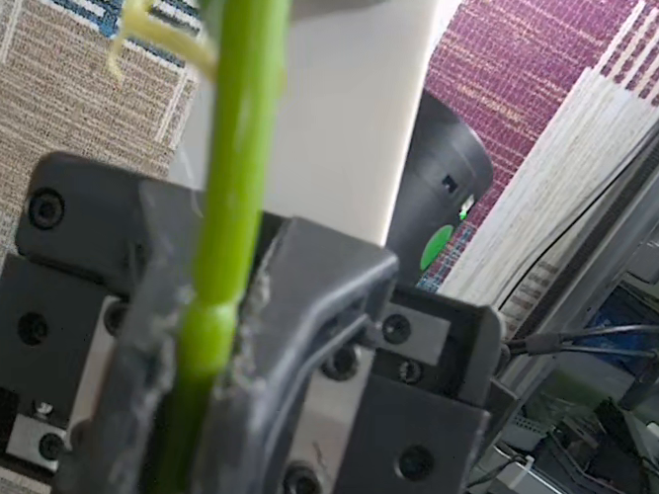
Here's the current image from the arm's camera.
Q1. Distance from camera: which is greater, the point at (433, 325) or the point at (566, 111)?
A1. The point at (566, 111).

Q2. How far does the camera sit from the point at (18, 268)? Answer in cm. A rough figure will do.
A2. About 13 centimetres.

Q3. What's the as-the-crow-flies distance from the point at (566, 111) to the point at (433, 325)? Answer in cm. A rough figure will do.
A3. About 61 centimetres.

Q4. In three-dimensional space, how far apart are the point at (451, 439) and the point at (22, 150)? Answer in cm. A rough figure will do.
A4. About 61 centimetres.

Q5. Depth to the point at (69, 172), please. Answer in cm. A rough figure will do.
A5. About 13 centimetres.

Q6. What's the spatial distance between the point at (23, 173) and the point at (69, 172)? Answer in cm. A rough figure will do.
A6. About 57 centimetres.

